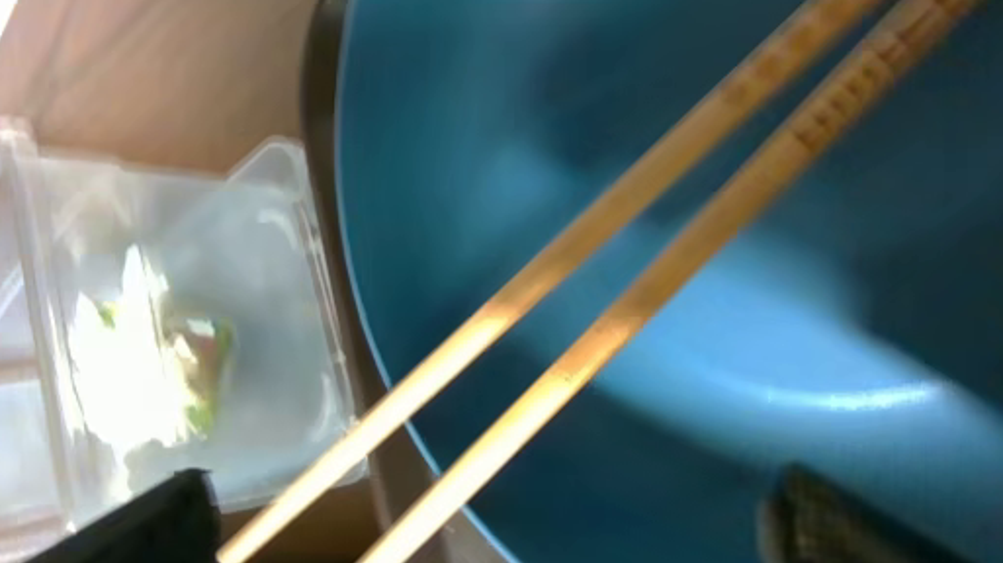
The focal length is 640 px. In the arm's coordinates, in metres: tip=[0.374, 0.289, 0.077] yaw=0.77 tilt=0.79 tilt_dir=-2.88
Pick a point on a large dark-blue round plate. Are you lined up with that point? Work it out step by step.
Large dark-blue round plate: at (880, 348)
Where the gripper would land, going straight down: (699, 417)
Gap right in the picture ~ 0.036 m
Gap up in the picture ~ 0.021 m
Picture right, in the arm's axes = (cos(yaw), sin(yaw)) = (cos(0.77), sin(0.77)) = (0.718, 0.696)
Picture up, in the arm's axes = (-sin(yaw), cos(yaw)) = (-0.696, 0.718)
Move = gap right * picture right + gap up * picture up = 0.036 * (0.718, 0.696) + 0.021 * (-0.696, 0.718) = (0.011, 0.040) m
Goal = tip + move = (0.374, 0.289) + (0.011, 0.040) = (0.385, 0.329) m
Length of the move = sqrt(0.011**2 + 0.040**2) = 0.041 m
Lined up (within 0.02 m)? 0.041 >= 0.02, so no
